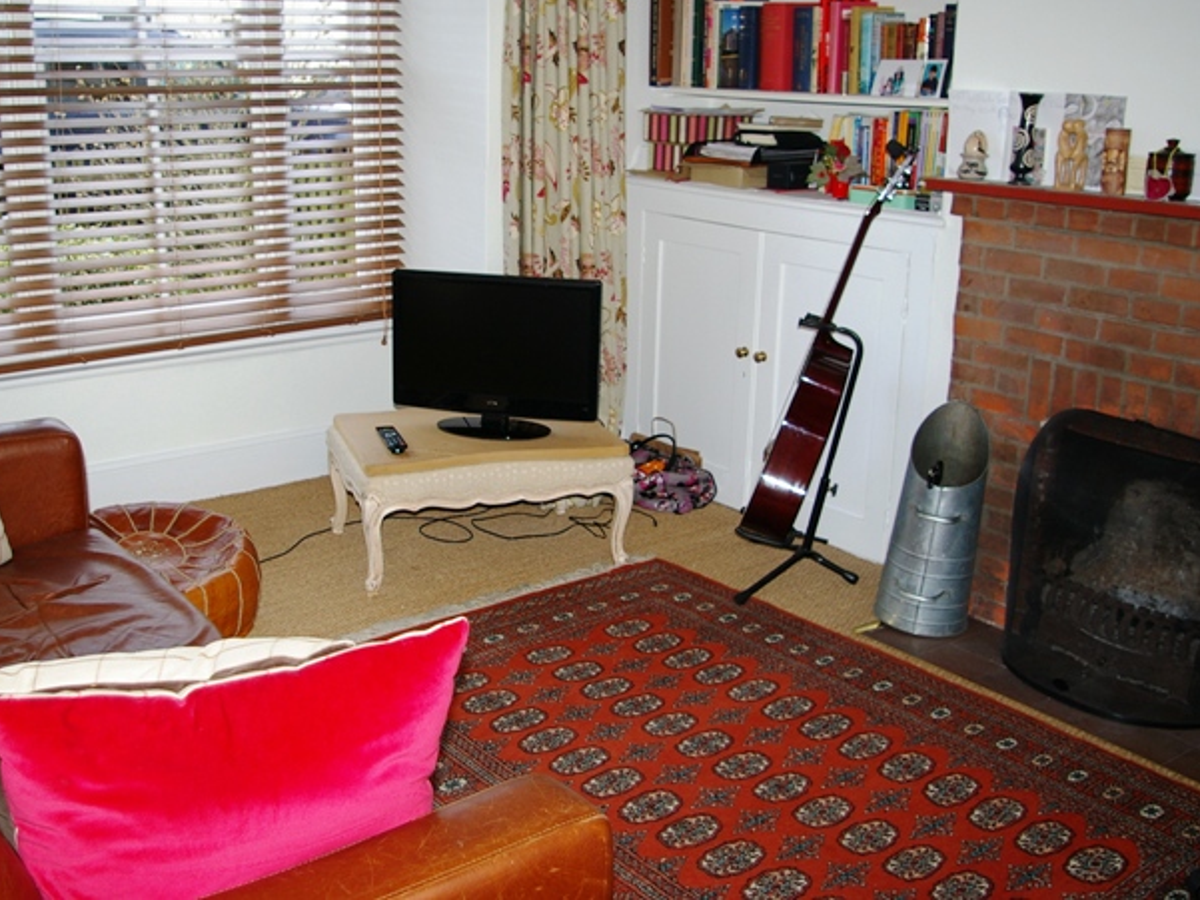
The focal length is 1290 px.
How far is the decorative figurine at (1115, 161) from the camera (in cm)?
259.2
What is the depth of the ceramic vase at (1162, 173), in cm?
257.0
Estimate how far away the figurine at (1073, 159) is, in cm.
266.4
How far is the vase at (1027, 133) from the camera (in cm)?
274.5
